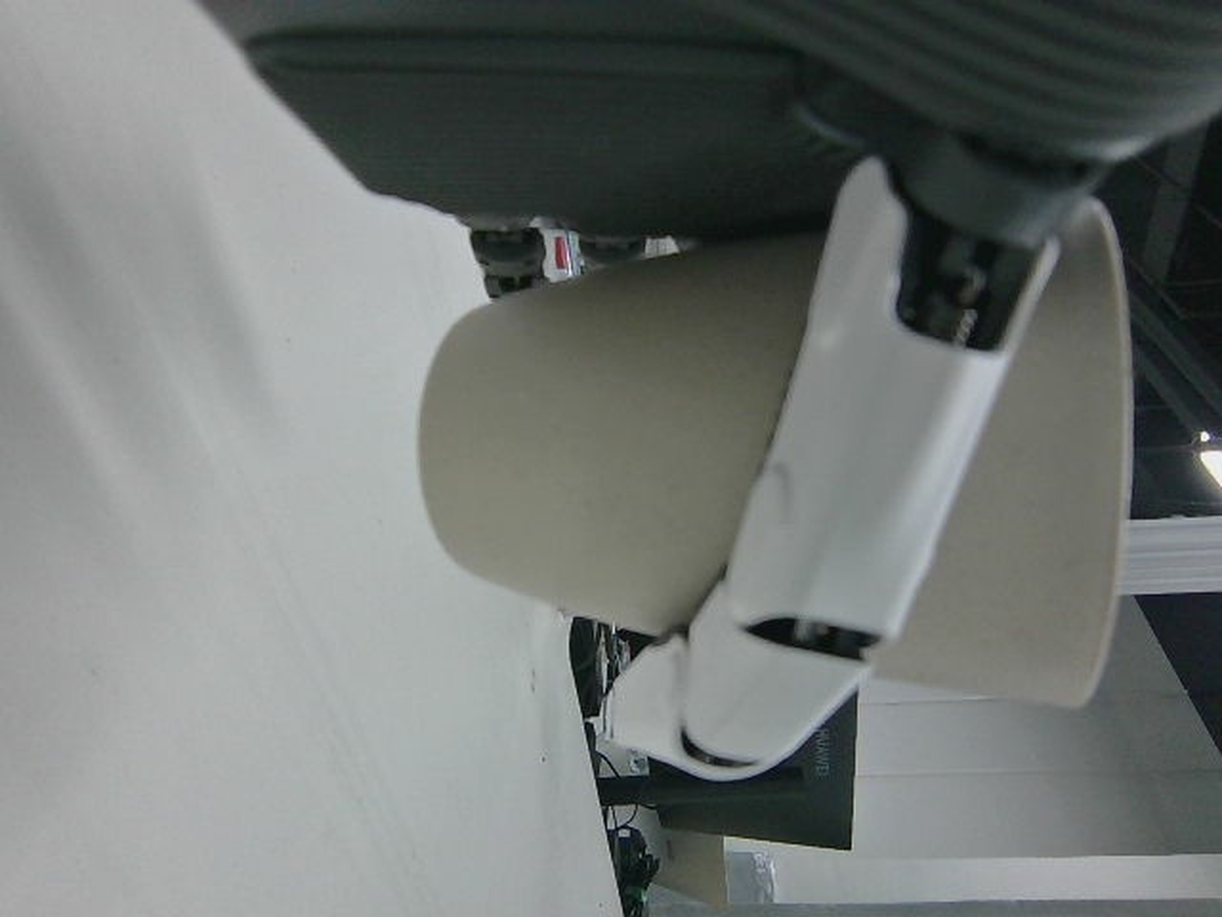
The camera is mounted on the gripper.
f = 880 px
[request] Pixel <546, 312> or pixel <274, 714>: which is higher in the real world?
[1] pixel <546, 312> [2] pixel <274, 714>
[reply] [1] pixel <546, 312>
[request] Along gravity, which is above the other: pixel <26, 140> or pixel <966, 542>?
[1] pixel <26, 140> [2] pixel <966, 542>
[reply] [2] pixel <966, 542>
